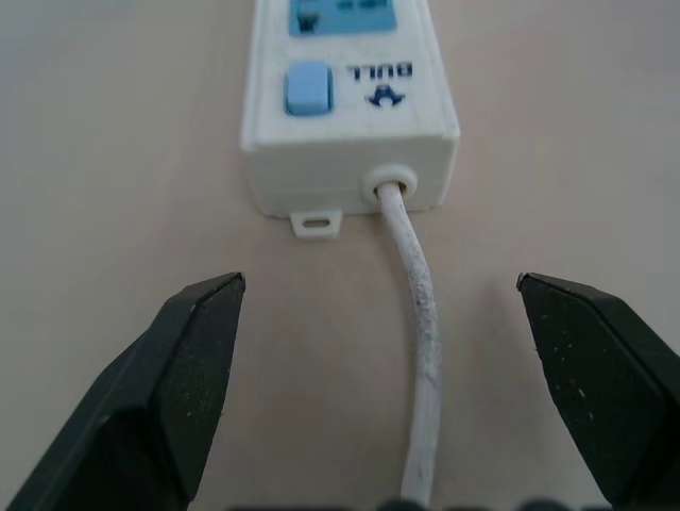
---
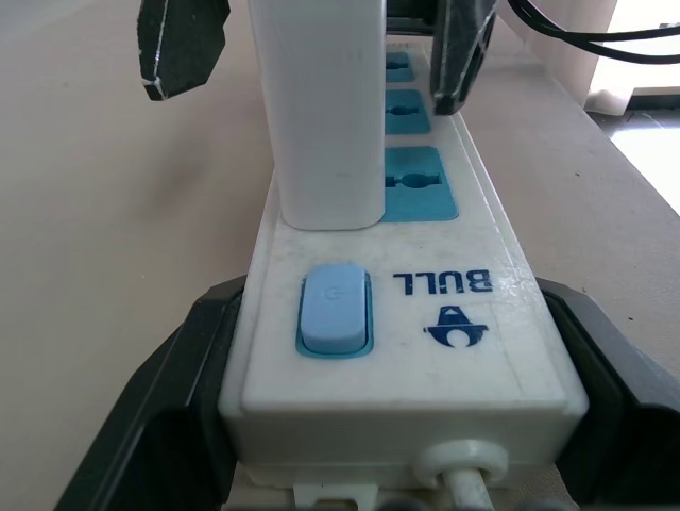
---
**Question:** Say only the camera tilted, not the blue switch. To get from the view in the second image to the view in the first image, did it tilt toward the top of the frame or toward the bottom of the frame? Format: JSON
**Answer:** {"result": "toward the bottom of the frame"}

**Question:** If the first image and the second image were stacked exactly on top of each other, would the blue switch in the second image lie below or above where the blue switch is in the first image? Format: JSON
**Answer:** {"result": "below"}

